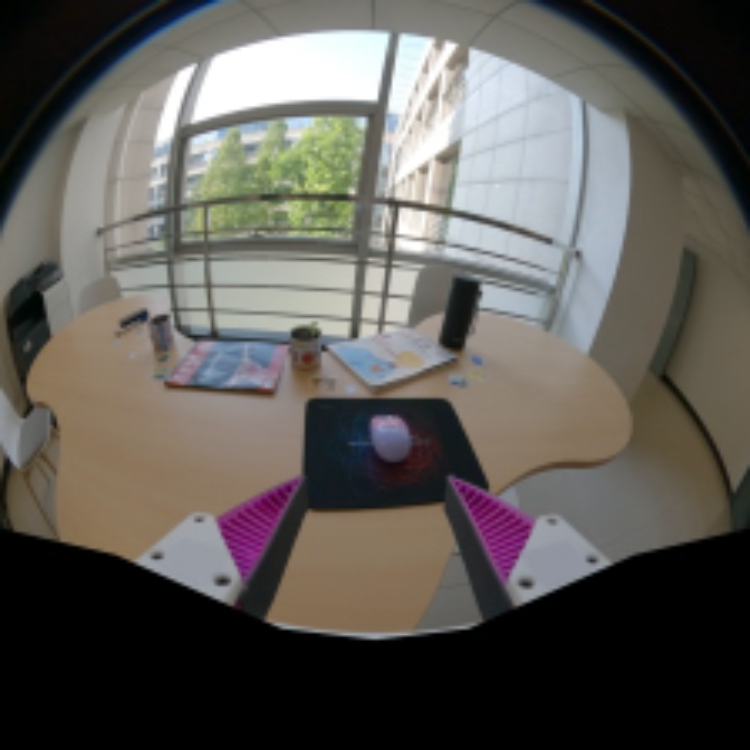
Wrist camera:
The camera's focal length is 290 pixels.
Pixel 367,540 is 0.000 m above the table.
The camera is 0.375 m above the table.
